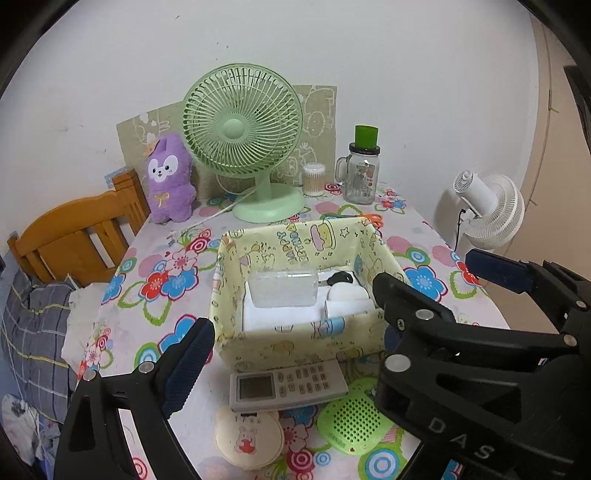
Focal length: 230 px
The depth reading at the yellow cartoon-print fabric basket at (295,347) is 7.5 in.
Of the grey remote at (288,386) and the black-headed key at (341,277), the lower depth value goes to the grey remote.
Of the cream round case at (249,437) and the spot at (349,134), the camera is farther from the spot at (349,134).
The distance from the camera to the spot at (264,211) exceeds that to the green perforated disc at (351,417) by 11.4 in.
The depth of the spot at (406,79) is 17.3 in.
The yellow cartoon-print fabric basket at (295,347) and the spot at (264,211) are 13.6 in apart.
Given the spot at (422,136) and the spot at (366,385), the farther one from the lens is the spot at (422,136).
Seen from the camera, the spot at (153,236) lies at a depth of 18.2 in.
